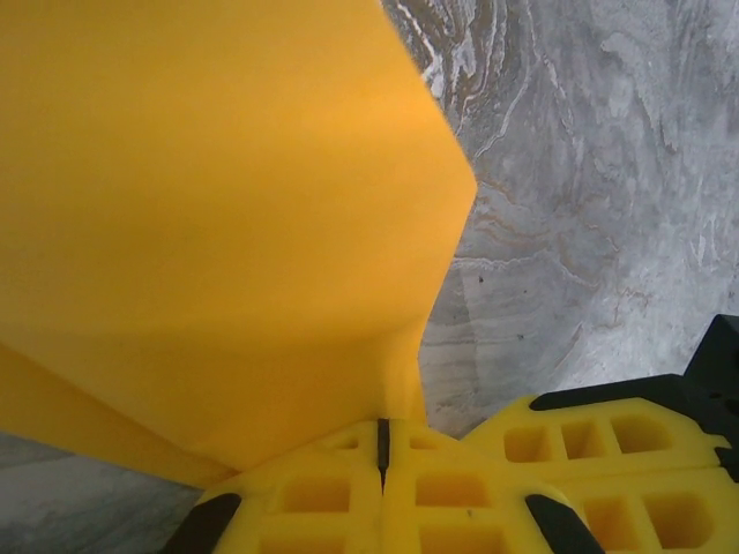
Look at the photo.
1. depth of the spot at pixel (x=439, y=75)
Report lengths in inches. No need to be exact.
4 inches
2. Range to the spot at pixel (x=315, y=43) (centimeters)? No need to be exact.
7 centimeters
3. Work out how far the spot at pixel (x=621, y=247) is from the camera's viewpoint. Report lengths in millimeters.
194 millimeters
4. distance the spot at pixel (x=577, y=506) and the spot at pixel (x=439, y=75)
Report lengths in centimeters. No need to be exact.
9 centimeters
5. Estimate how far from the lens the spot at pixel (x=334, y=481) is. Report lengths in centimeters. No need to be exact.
7 centimeters
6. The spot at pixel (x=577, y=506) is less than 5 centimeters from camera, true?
No
